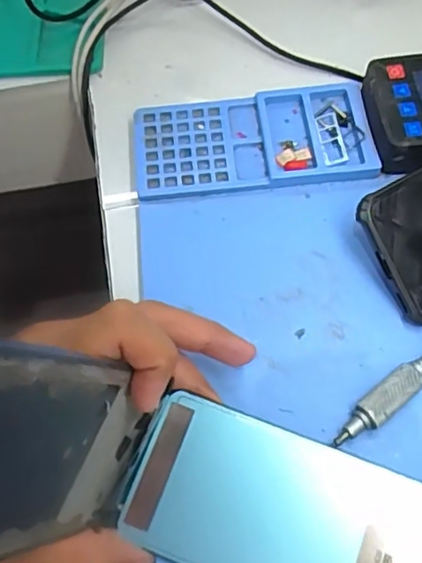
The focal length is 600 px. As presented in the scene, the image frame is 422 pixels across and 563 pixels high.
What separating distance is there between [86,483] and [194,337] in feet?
0.25

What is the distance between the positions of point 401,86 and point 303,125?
0.217ft

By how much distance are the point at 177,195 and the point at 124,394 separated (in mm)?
148

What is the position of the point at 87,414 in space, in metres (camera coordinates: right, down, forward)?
(-0.045, 0.049, 0.233)

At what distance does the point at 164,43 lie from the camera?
437 mm

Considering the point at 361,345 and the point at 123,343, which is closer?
the point at 123,343

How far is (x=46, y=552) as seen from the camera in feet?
0.82

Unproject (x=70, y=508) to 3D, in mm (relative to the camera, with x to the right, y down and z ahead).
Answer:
(-55, 90, 251)

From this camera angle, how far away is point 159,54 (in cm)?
43.2

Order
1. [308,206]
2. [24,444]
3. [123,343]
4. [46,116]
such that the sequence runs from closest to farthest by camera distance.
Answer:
[24,444] → [123,343] → [308,206] → [46,116]

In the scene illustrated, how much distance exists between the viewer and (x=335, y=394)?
0.31m

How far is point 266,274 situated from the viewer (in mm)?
339

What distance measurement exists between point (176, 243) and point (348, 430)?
5.55 inches

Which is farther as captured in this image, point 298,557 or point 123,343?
point 298,557

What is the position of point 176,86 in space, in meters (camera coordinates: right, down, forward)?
(-0.024, -0.137, 0.414)

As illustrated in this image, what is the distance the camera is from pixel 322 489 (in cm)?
27.9

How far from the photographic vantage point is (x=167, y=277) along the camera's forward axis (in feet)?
1.12

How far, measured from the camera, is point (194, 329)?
0.946 feet

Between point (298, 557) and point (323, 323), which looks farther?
point (323, 323)

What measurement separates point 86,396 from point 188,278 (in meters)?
0.13

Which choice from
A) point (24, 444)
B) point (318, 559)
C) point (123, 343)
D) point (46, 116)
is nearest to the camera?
point (24, 444)

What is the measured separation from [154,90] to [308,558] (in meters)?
0.30

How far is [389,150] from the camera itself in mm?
345
